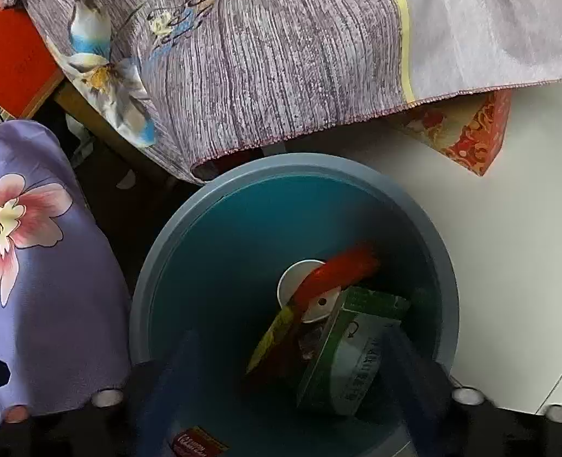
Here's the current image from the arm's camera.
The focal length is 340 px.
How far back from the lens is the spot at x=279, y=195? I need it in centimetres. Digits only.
26.5
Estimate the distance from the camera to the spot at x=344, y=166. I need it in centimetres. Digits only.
22.5
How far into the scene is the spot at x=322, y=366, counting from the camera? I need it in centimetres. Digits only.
32.8
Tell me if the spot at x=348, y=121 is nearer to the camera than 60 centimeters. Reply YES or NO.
YES
